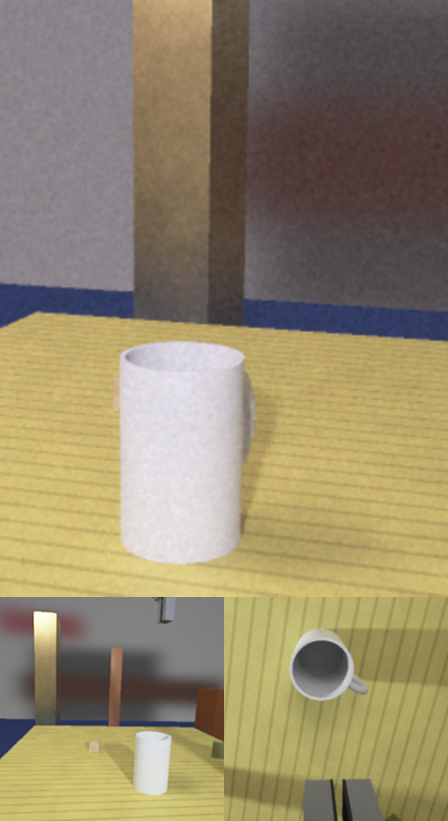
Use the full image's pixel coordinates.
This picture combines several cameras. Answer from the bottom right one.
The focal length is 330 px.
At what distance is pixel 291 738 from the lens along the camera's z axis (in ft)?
1.70

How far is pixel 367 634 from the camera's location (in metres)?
0.47

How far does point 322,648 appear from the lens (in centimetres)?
47.2

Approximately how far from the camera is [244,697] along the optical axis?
0.49 m

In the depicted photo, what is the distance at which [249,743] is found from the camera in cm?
51.8

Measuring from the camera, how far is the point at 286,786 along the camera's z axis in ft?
1.79

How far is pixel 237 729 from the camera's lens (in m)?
0.51

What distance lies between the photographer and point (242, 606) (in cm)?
45.0

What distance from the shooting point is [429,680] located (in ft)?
1.65
